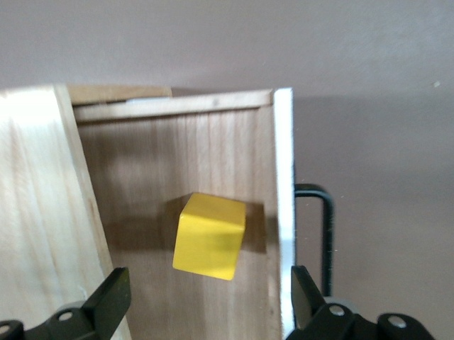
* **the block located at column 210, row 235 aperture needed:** 5 cm
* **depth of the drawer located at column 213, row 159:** 23 cm
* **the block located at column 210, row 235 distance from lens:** 20 cm
